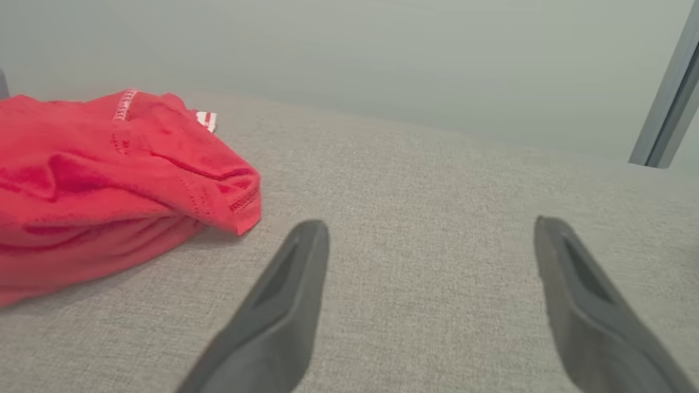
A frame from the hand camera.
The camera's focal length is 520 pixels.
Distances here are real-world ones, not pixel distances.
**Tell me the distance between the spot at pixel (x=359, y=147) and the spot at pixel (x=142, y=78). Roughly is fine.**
Approx. 0.49 metres.

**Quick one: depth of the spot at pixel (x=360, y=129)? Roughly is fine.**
Approx. 0.45 metres.

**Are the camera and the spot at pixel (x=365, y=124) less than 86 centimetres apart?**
Yes.

